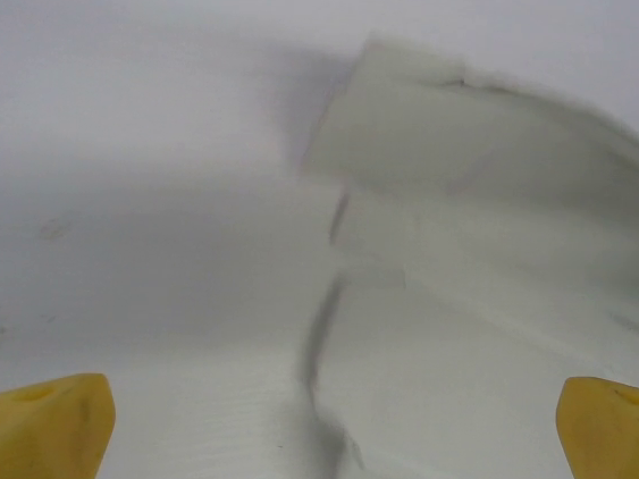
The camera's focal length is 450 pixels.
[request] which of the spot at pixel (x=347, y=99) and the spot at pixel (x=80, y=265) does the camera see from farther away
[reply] The spot at pixel (x=347, y=99)
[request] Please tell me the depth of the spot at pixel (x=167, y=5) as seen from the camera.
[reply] 283 millimetres
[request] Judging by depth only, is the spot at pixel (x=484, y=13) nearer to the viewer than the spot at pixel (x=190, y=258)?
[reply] Nope
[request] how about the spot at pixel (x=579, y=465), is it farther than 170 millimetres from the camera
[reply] Nope
